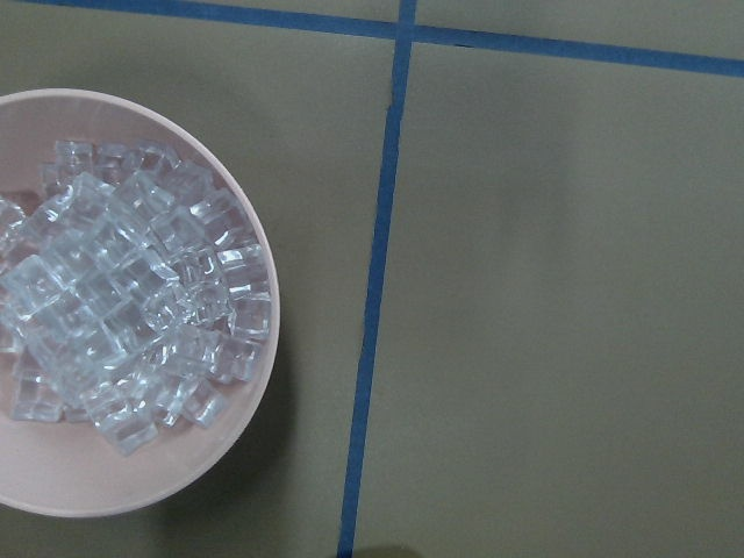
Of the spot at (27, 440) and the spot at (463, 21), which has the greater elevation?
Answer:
The spot at (27, 440).
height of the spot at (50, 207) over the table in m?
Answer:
0.054 meters.
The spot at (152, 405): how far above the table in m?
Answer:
0.052 meters.
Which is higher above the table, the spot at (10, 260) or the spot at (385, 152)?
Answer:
The spot at (10, 260).
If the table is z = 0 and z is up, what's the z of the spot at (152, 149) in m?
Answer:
0.054 meters.
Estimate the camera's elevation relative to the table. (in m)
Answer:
0.343 meters.
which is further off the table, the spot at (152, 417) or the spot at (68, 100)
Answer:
The spot at (68, 100).
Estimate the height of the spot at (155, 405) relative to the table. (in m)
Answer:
0.052 meters.
